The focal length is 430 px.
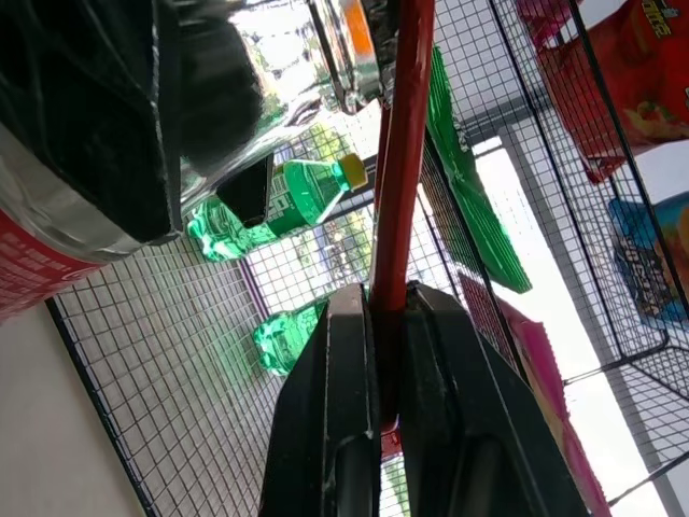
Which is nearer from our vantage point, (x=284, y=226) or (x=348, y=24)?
(x=348, y=24)

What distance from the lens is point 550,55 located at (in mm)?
437

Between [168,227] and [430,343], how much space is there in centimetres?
5.0

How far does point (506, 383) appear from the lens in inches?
2.55

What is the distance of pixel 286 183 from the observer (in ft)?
1.133

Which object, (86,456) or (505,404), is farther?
(86,456)

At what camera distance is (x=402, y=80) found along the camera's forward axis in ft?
0.235

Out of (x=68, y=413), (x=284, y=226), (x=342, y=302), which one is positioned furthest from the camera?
(x=284, y=226)

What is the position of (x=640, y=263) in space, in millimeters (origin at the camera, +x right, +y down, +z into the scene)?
(306, 6, 427)

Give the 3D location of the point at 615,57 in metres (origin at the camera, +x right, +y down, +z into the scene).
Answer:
(0.227, -0.165, 0.344)

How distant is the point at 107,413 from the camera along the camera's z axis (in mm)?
193

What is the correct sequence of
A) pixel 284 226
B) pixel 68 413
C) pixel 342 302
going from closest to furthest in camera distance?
pixel 342 302 < pixel 68 413 < pixel 284 226

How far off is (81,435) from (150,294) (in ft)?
0.326

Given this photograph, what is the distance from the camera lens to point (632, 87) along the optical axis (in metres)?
0.342

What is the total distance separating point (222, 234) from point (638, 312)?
1.506 ft

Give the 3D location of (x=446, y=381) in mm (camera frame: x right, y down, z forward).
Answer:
(17, 19, 66)

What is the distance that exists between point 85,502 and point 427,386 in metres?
0.175

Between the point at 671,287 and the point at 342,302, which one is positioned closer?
the point at 342,302

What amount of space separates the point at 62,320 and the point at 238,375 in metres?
0.167

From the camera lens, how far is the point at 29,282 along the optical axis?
9.6cm

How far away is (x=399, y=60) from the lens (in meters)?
0.072

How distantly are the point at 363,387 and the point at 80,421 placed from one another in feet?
0.563

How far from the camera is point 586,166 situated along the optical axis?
1.508 ft
